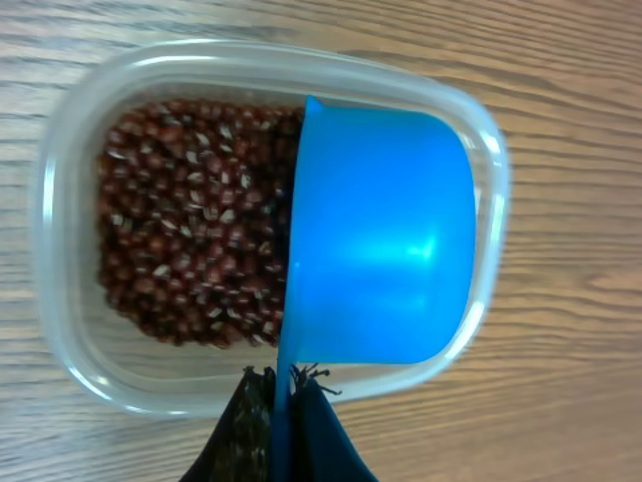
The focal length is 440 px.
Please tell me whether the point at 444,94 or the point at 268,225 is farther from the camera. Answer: point at 444,94
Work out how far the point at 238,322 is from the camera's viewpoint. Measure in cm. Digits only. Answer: 16.3
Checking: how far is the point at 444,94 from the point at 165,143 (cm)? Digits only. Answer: 14.5
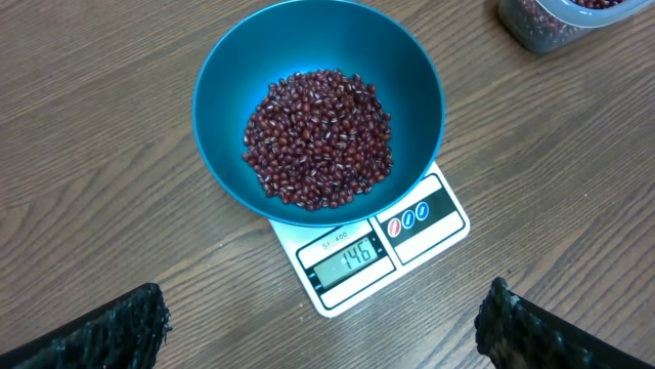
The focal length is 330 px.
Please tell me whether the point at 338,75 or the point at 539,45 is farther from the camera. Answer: point at 539,45
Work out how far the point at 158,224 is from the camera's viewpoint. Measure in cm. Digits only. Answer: 29.8
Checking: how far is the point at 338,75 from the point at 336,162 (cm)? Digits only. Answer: 7.8
